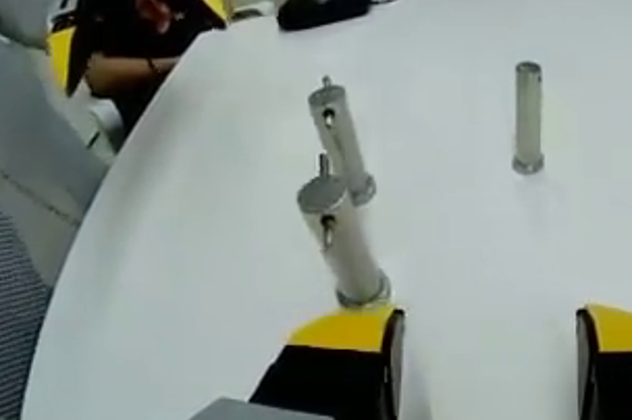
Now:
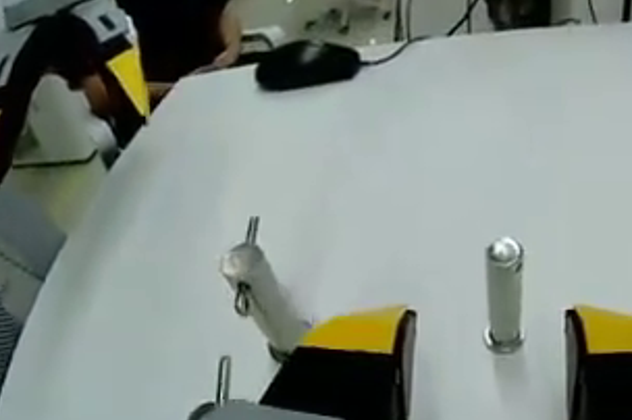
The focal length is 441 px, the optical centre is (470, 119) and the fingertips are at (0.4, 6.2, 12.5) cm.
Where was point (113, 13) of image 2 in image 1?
out of view
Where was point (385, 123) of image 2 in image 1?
[397, 58]
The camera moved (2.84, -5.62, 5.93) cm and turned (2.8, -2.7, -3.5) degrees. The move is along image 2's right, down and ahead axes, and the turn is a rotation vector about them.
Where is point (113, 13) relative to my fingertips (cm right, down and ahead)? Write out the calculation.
Same point in image 1: out of view, so can't triangulate
Depth by eye ≈ 19.9 cm
Right of the camera ≈ -22.1 cm
Down from the camera ≈ -6.6 cm
Offset = (right, down, depth) - fingertips = (-22.1, -6.6, 19.9) - (0.4, 6.2, 12.5) = (-22.5, -12.8, 7.4) cm
Between the fingers? no
